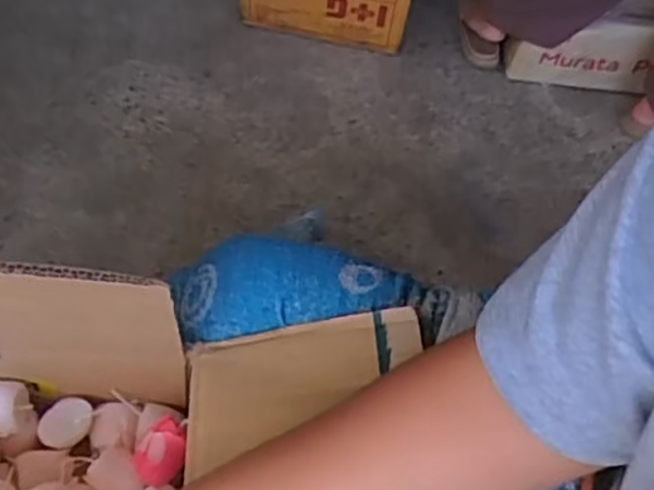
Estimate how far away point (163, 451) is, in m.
0.495
